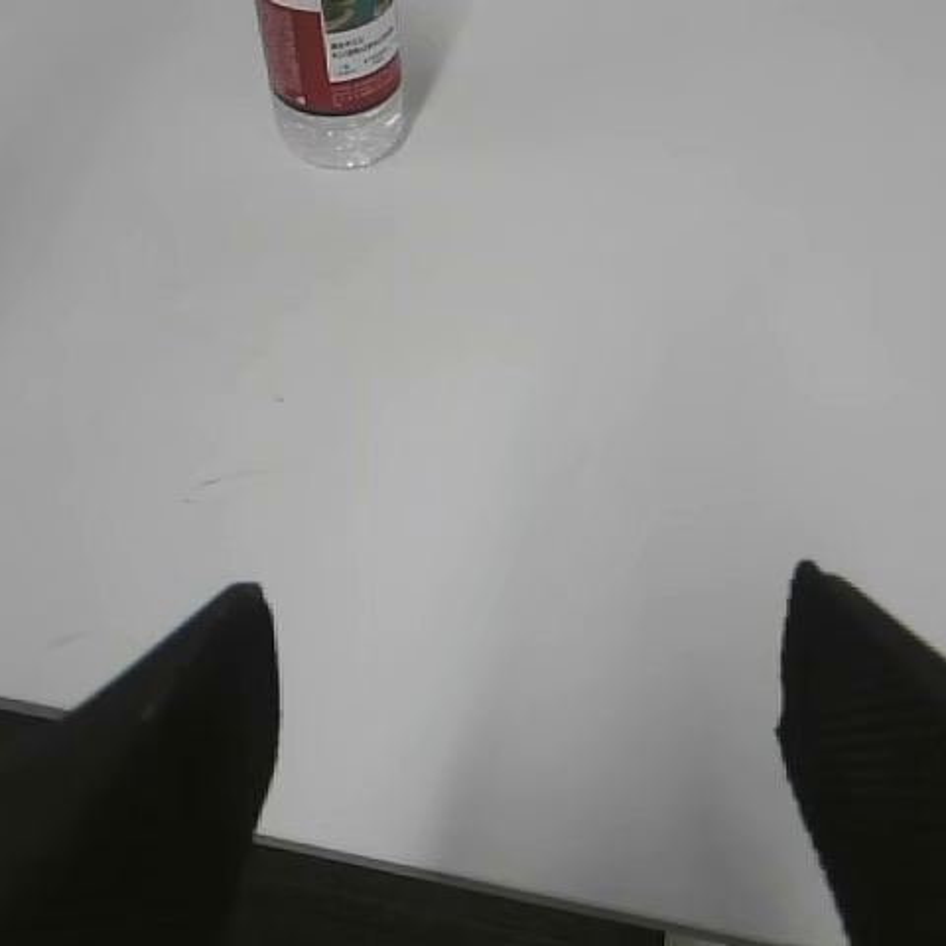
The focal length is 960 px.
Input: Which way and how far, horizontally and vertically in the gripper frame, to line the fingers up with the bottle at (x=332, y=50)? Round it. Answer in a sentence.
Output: Shift 0.08 m left and 0.05 m up.
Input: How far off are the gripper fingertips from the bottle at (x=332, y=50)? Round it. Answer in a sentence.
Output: It measures 0.38 m.
